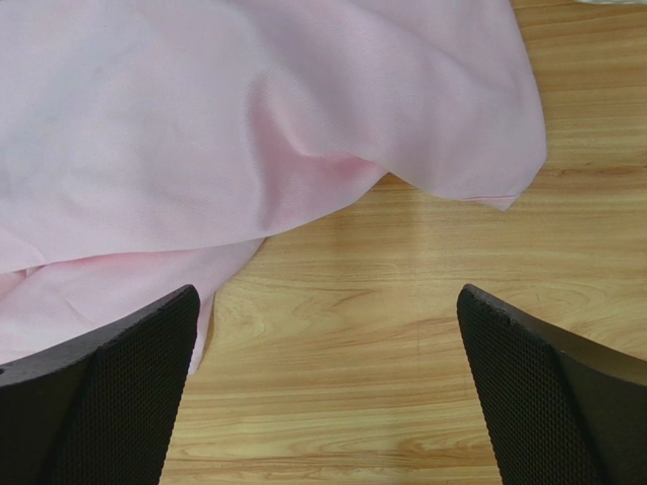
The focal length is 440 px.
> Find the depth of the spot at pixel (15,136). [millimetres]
270
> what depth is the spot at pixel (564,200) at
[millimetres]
256
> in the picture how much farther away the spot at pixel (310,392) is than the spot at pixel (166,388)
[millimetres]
172
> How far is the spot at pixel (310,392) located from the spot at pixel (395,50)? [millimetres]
216
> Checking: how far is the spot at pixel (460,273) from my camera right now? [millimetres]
269
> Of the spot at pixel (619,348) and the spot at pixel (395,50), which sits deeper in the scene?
spot at pixel (619,348)
